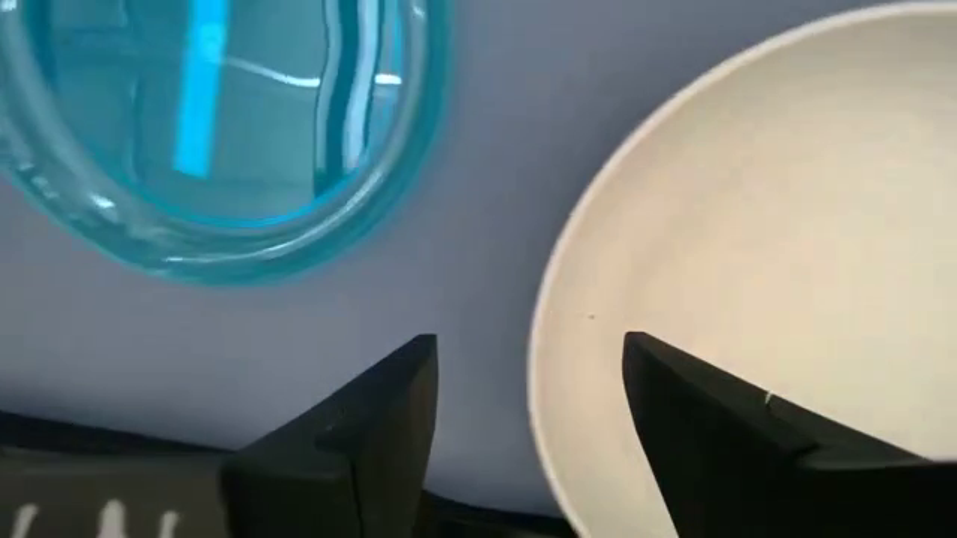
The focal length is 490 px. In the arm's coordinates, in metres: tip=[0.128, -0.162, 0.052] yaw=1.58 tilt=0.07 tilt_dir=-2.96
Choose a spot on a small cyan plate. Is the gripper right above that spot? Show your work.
Small cyan plate: pixel (225, 121)
Going straight down, the gripper lands at: (513, 273)
Error right in the picture ~ -0.100 m
Error up in the picture ~ 0.053 m
Picture right, in the arm's axes = (cos(yaw), sin(yaw)) = (cos(1.58), sin(1.58)) = (-0.009, 1.000)
Picture up, in the arm's axes = (-sin(yaw), cos(yaw)) = (-1.000, -0.009)
Move = error right * picture right + error up * picture up = -0.100 * (-0.009, 1.000) + 0.053 * (-1.000, -0.009) = (-0.052, -0.100) m
Goal = tip + move = (0.128, -0.162) + (-0.052, -0.100) = (0.076, -0.262) m
Distance to move = sqrt((-0.052)**2 + (-0.100)**2) = 0.113 m
Lined up (within 0.02 m)? 0.113 >= 0.02, so no
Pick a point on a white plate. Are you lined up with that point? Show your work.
White plate: pixel (763, 284)
Going straight down, the gripper lands at: (513, 273)
Error right in the picture ~ 0.086 m
Error up in the picture ~ -0.002 m
Picture right, in the arm's axes = (cos(yaw), sin(yaw)) = (cos(1.58), sin(1.58)) = (-0.009, 1.000)
Picture up, in the arm's axes = (-sin(yaw), cos(yaw)) = (-1.000, -0.009)
Move = error right * picture right + error up * picture up = 0.086 * (-0.009, 1.000) + (-0.002) * (-1.000, -0.009) = (0.001, 0.086) m
Goal = tip + move = (0.128, -0.162) + (0.001, 0.086) = (0.129, -0.076) m
Distance to move = sqrt(0.001**2 + 0.086**2) = 0.086 m
Lined up (within 0.02 m)? 0.086 >= 0.02, so no
